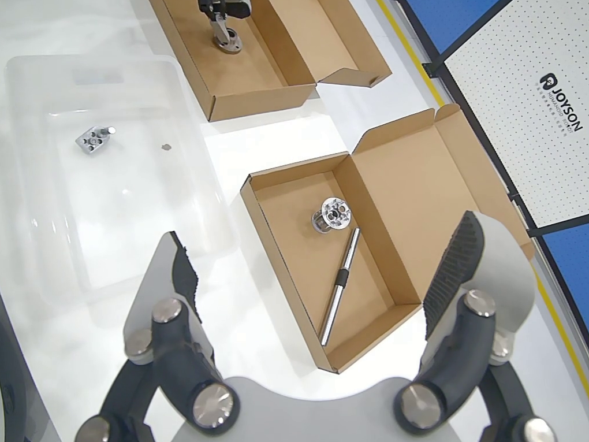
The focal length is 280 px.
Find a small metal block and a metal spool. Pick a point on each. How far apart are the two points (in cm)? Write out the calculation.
Small metal block: at (95, 137), depth ≈ 37.9 cm
Metal spool: at (334, 214), depth ≈ 47.5 cm
Difference in the image plane ≈ 35.5 cm
Depth difference = 47.5 − 37.9 = 9.6 cm
Total distance = √(difference in the image plane² + depth difference²) = √(35.5² + 9.6²) = 36.8 cm
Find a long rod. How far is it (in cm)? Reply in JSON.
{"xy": [342, 283], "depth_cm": 47.4}
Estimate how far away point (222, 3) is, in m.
0.470
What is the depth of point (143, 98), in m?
0.429
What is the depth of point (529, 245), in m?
0.523
